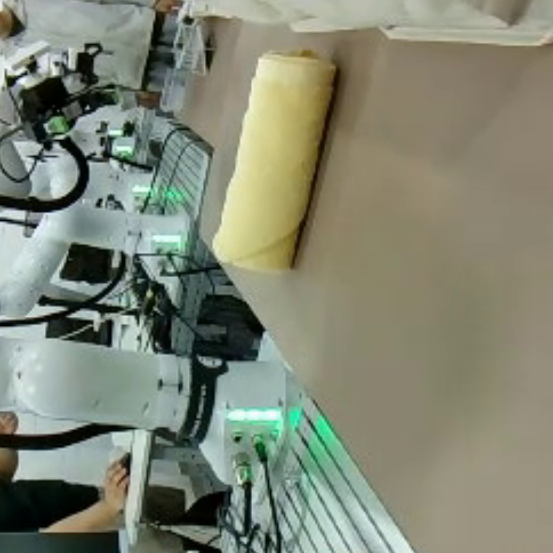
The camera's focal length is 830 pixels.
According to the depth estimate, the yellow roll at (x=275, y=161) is 76.6 centimetres from the camera.
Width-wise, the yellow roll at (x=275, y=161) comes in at 7.7 centimetres.
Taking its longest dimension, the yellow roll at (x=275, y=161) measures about 21.6 centimetres.
